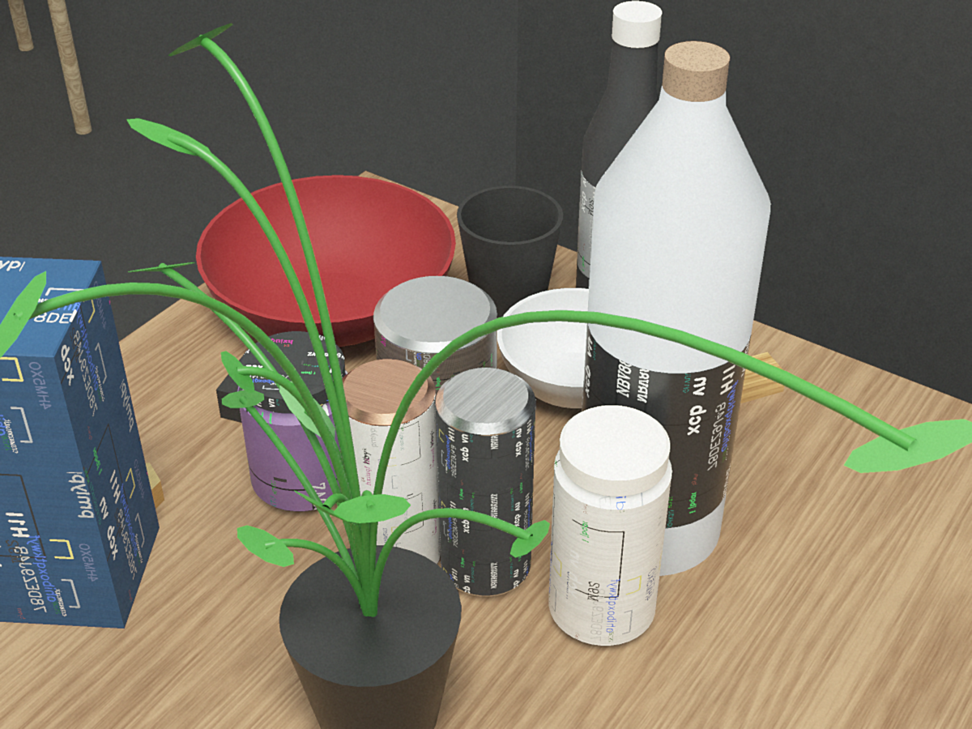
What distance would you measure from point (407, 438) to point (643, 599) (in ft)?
0.511

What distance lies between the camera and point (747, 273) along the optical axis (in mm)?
681

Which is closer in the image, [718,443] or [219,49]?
[219,49]

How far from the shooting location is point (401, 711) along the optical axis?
0.670 meters

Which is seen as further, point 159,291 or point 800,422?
point 800,422

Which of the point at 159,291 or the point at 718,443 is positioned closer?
the point at 159,291

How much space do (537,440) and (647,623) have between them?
171mm

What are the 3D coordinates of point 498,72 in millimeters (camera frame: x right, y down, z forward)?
(25, -570, 2681)

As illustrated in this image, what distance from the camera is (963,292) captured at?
3.827 ft

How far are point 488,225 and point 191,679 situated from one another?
40.1 centimetres

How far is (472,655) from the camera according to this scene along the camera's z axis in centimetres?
75.9

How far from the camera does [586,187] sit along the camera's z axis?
3.039 ft

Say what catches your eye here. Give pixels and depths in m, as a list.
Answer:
- can [485,476]: 0.726 m
- bottle [682,277]: 0.667 m

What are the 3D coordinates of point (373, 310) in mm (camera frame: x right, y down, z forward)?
(-82, -39, 995)

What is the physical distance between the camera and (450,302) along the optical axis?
0.827 metres

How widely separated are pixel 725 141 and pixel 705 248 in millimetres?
51

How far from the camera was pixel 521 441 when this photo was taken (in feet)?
2.362

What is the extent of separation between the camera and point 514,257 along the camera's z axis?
93.6 centimetres
